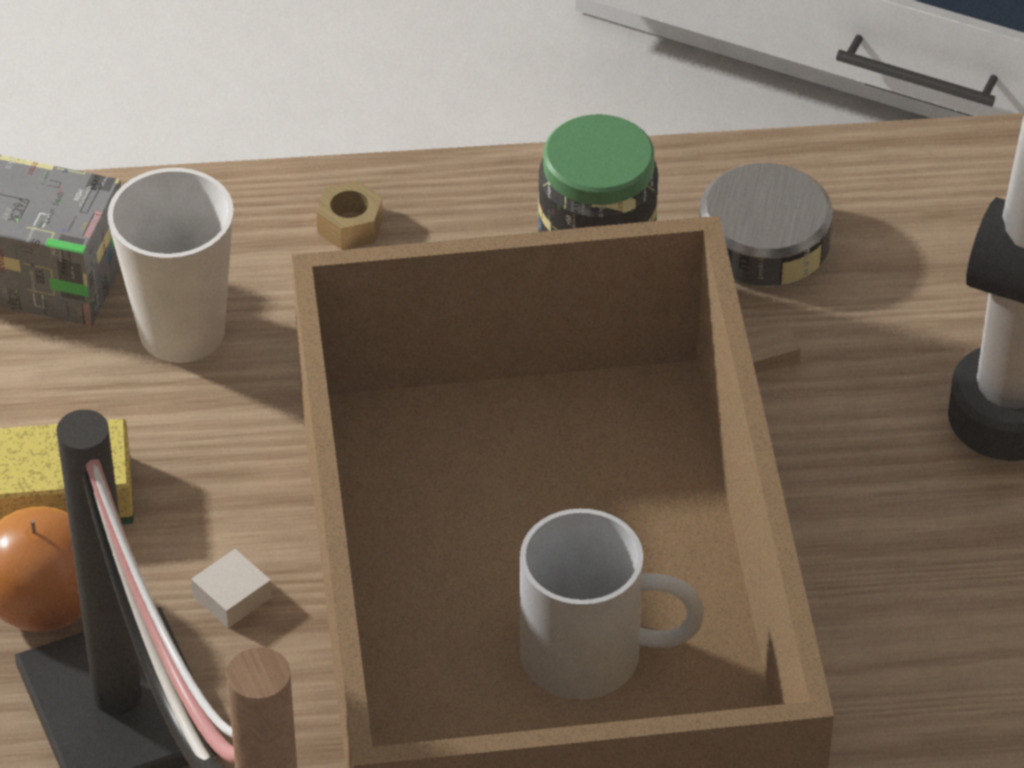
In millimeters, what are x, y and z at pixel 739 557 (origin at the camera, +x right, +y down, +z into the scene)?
(136, 104, 2239)

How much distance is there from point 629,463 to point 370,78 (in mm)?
1497

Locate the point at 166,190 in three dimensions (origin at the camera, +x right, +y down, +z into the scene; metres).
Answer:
(-0.214, -0.120, 2.318)

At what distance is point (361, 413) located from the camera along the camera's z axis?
2.316 m

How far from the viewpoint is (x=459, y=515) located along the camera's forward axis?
2.261 metres

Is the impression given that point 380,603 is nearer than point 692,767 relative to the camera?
No

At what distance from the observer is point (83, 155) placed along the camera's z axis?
143.91 inches

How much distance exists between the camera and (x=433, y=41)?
148.16 inches

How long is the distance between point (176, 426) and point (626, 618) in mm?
345

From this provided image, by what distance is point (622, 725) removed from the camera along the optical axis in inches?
79.18

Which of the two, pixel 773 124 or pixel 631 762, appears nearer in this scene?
pixel 631 762

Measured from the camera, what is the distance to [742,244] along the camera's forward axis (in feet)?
7.769

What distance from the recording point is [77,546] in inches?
80.26

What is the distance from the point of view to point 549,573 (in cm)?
218.0

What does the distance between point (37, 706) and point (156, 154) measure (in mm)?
1560

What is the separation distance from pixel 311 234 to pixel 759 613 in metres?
0.433

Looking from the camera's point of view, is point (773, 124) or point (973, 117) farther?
point (773, 124)
